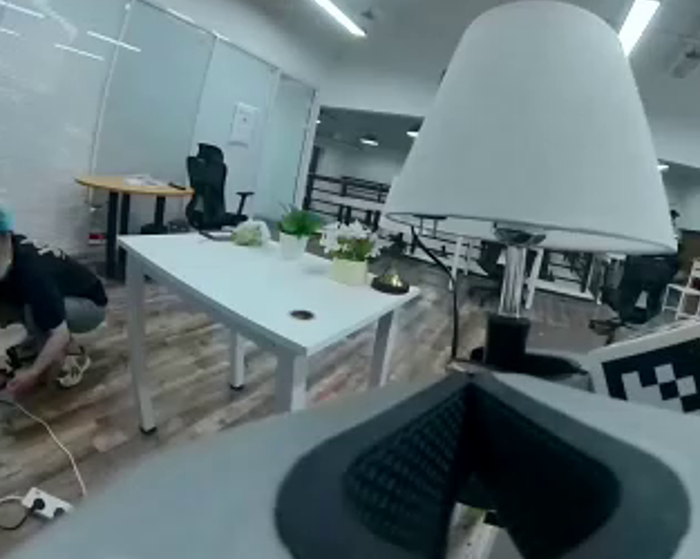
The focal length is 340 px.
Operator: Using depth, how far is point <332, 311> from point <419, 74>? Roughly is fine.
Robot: ~4.3 meters.
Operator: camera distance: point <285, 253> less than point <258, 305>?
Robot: No.
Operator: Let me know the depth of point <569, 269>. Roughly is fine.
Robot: ~4.0 meters.
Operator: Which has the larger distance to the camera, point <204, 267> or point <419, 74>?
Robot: Point <419, 74>.
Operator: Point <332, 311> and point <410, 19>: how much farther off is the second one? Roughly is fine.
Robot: ~2.9 meters.
